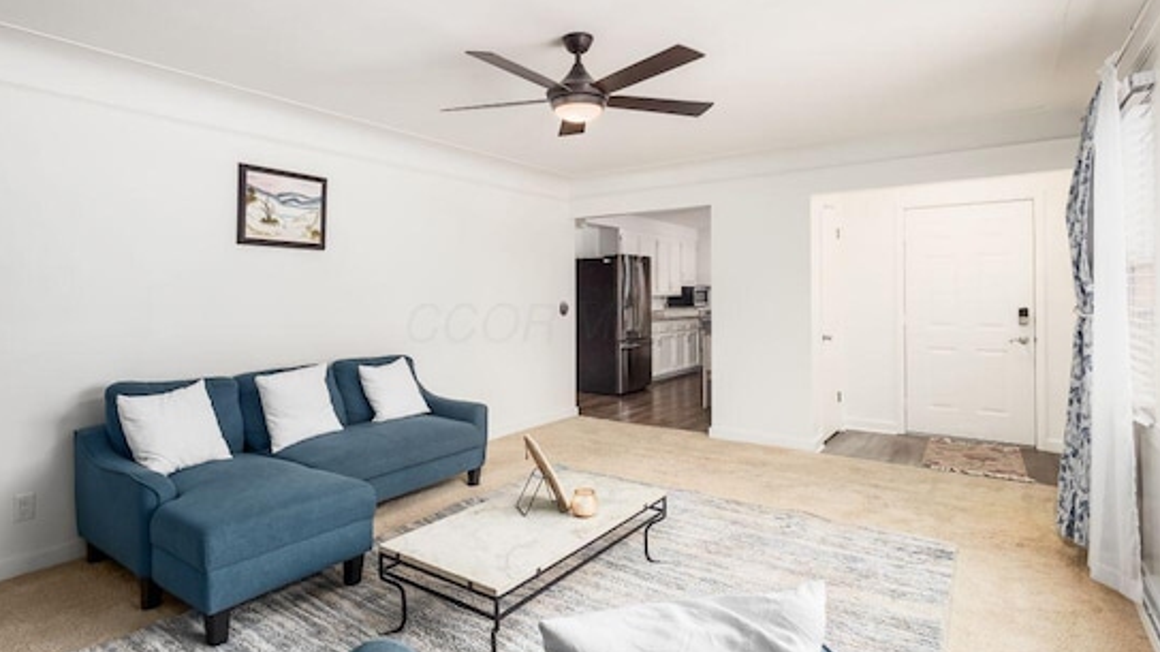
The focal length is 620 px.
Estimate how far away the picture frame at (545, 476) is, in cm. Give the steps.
Opposite edges: (524, 434), (569, 511)
Real size ≈ 39.3 cm
Size in pixels = √((569 − 524)² + (511 − 434)²) = 89 px
Distance from the camera = focal length × real size ÷ size in pixels = 620 × 39.3 ÷ 89 = 273.8 cm
